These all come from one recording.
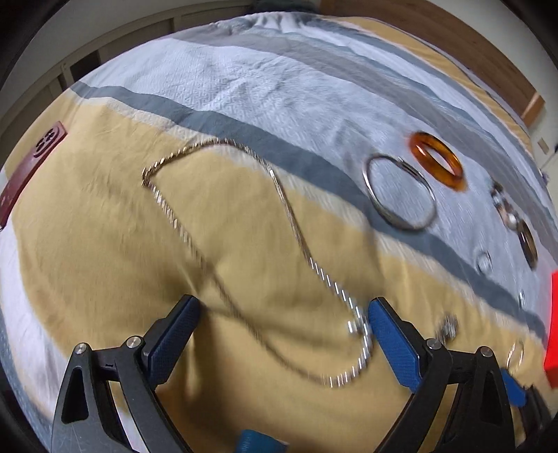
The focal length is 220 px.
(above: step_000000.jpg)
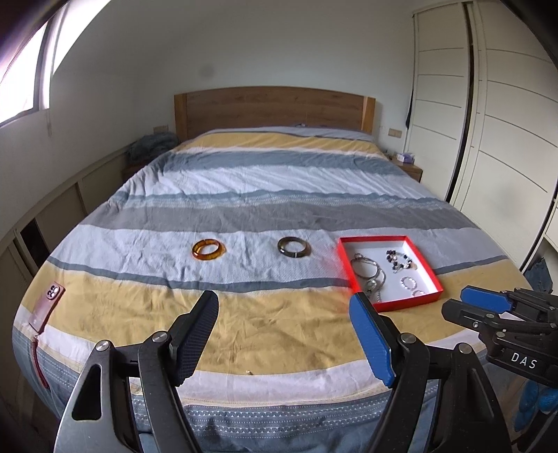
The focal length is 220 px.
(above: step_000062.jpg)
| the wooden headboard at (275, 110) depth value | 64.6 inches |
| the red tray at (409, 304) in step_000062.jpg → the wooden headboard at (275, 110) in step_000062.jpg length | 71.5 inches |
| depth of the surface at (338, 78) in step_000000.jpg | 8.6 inches |
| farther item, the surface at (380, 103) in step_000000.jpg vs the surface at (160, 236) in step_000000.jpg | The surface at (380, 103) in step_000000.jpg |
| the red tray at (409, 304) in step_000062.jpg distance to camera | 14.3 inches |
